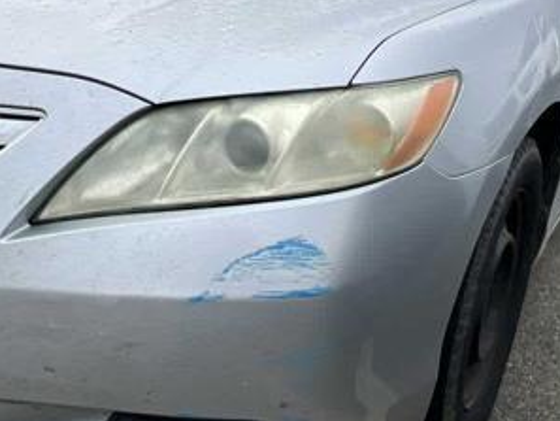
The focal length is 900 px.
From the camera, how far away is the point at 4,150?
136 cm

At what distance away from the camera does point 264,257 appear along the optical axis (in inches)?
52.0

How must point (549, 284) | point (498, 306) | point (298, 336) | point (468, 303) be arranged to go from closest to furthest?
point (298, 336)
point (468, 303)
point (498, 306)
point (549, 284)

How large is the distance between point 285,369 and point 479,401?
2.54 feet

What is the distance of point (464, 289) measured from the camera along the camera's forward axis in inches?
64.1

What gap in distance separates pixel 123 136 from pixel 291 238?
30 cm

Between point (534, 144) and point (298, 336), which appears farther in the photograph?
point (534, 144)

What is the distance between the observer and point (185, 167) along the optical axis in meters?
1.37

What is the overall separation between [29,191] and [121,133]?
164 mm

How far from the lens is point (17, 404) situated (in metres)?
1.40

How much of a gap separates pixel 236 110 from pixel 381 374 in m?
0.48

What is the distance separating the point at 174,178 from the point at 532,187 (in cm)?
94

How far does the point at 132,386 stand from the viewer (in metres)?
1.36

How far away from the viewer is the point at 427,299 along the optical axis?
4.91ft

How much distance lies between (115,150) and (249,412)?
45 cm

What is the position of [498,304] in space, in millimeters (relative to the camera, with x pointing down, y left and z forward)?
(207, -484, 2065)

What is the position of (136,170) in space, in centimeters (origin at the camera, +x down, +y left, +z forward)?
(-6, 22, 136)

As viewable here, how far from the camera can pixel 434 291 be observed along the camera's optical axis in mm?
1507

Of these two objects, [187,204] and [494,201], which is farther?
[494,201]

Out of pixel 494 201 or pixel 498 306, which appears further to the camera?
pixel 498 306

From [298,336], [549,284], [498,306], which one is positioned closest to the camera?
[298,336]

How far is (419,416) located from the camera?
1.64 m

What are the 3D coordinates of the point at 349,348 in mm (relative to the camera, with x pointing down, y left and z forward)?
(207, -104, 1392)
